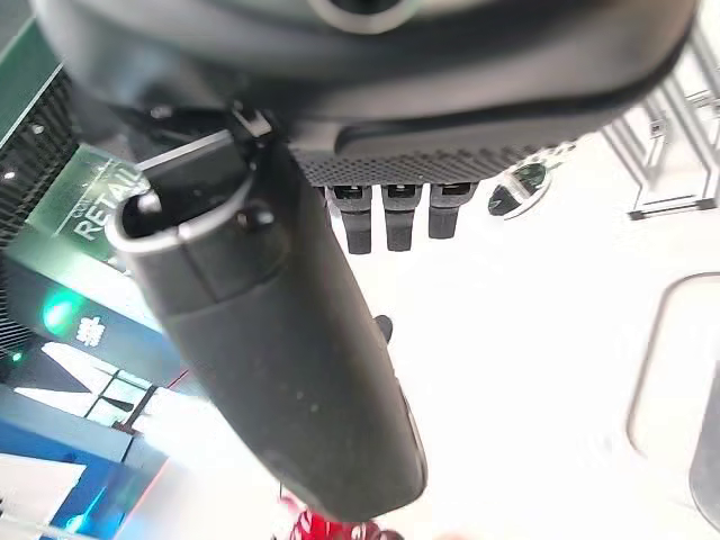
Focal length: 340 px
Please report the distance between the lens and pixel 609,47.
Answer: 4.1cm.
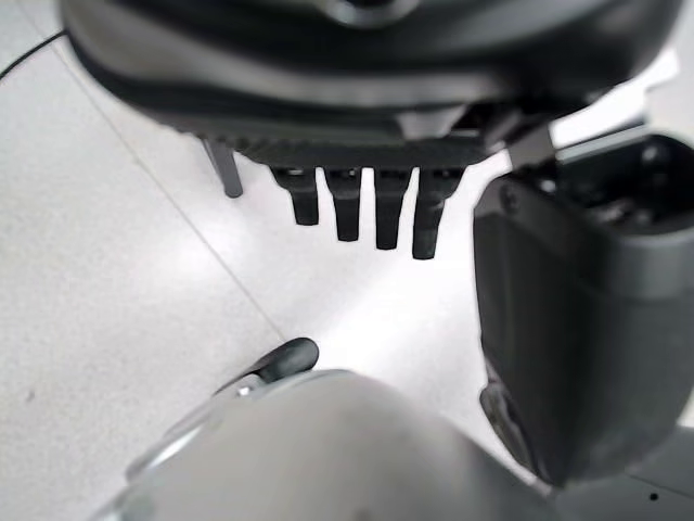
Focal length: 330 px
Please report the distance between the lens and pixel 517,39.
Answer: 4.5cm.
